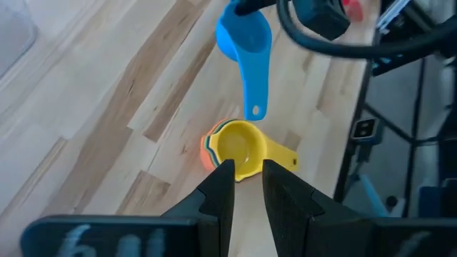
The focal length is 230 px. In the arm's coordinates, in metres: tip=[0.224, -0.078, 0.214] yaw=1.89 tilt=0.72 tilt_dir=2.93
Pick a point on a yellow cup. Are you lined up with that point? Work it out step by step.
Yellow cup: pixel (235, 141)
Spot straight below the gripper: (170, 184)
Offset right in the picture ≈ 0.078 m
Offset up in the picture ≈ 0.056 m
Picture right, in the arm's axes = (cos(yaw), sin(yaw)) = (cos(1.89), sin(1.89)) = (-0.314, 0.949)
Picture up, in the arm's axes = (-sin(yaw), cos(yaw)) = (-0.949, -0.314)
Move = offset right * picture right + offset up * picture up = 0.078 * (-0.314, 0.949) + 0.056 * (-0.949, -0.314) = (-0.078, 0.056) m
Goal = tip + move = (0.224, -0.078) + (-0.078, 0.056) = (0.146, -0.022) m
Distance to move = sqrt((-0.078)^2 + 0.056^2) = 0.096 m
Lined up (within 0.02 m)? 0.096 >= 0.02, so no
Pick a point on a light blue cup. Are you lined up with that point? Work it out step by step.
Light blue cup: pixel (243, 31)
Spot straight below the gripper: (170, 184)
Offset right in the picture ≈ 0.049 m
Offset up in the picture ≈ 0.160 m
Picture right, in the arm's axes = (cos(yaw), sin(yaw)) = (cos(1.89), sin(1.89)) = (-0.314, 0.949)
Picture up, in the arm's axes = (-sin(yaw), cos(yaw)) = (-0.949, -0.314)
Move = offset right * picture right + offset up * picture up = 0.049 * (-0.314, 0.949) + 0.160 * (-0.949, -0.314) = (-0.167, -0.004) m
Goal = tip + move = (0.224, -0.078) + (-0.167, -0.004) = (0.057, -0.082) m
Distance to move = sqrt((-0.167)^2 + (-0.004)^2) = 0.167 m
Lined up (within 0.02 m)? 0.167 >= 0.02, so no
